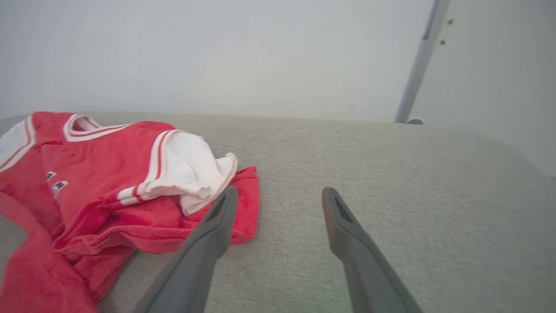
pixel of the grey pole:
417,65
